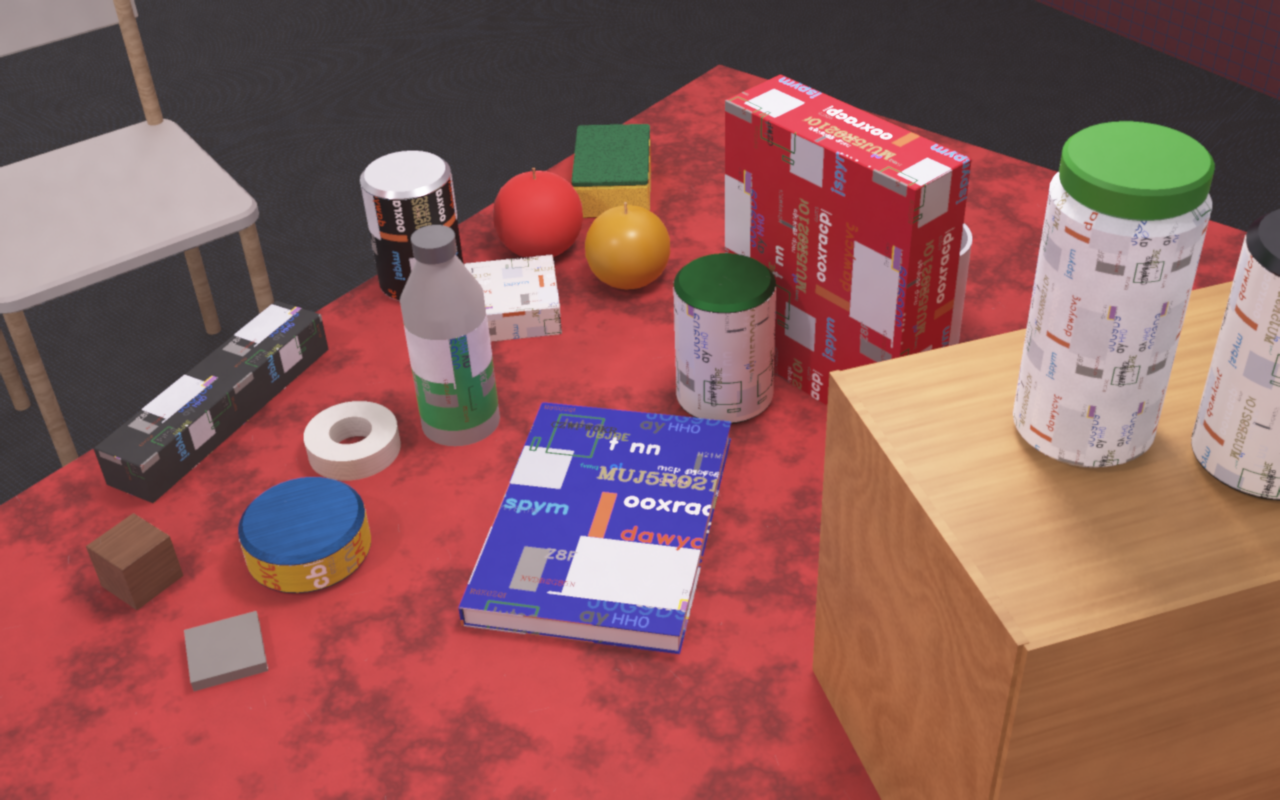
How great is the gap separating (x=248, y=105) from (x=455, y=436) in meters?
2.768

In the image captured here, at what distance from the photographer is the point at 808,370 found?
107.8cm

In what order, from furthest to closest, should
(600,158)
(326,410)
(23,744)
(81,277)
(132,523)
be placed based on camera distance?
(81,277) → (600,158) → (326,410) → (132,523) → (23,744)

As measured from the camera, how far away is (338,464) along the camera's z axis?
3.368ft

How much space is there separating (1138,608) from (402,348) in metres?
0.700

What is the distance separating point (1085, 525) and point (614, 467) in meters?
0.428

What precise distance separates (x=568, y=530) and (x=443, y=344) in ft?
0.528

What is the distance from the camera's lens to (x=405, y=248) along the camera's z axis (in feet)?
3.831

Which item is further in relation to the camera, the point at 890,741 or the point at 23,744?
the point at 23,744

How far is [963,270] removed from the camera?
108.0 centimetres

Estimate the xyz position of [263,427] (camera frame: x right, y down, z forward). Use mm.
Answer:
(-288, 21, 1087)

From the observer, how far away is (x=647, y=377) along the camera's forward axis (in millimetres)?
1117

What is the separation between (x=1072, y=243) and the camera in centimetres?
60.4

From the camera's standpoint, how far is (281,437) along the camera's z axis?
1.077 meters

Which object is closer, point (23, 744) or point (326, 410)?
point (23, 744)

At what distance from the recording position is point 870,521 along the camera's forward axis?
0.726 m

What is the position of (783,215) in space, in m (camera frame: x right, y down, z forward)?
(0.103, -0.132, 1.019)
